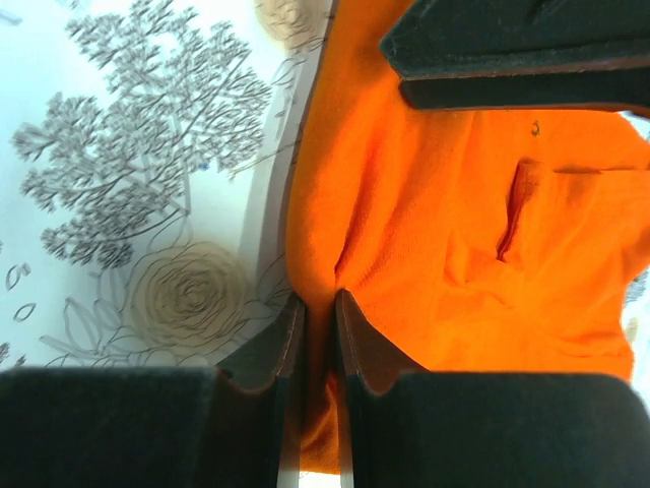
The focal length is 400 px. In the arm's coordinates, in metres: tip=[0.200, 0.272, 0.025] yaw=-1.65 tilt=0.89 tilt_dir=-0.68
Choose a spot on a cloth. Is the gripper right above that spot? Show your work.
Cloth: at (485, 234)
Spot straight below the gripper: (304, 291)
Gap right in the image: about 0.094 m
Gap up in the image: about 0.016 m
Image right, in the arm's axes = (cos(yaw), sin(yaw)) = (cos(-1.65), sin(-1.65)) = (-0.079, -0.997)
Image up, in the arm's axes = (-sin(yaw), cos(yaw)) = (0.997, -0.079)
Move = gap right * image right + gap up * image up = 0.094 * (-0.079, -0.997) + 0.016 * (0.997, -0.079) = (0.009, -0.095) m
Target = tip + move = (0.200, 0.272) + (0.009, -0.095) = (0.209, 0.177) m
Distance to move = sqrt(0.009^2 + (-0.095)^2) = 0.095 m
Lined up (within 0.02 m)? 0.095 >= 0.02, so no
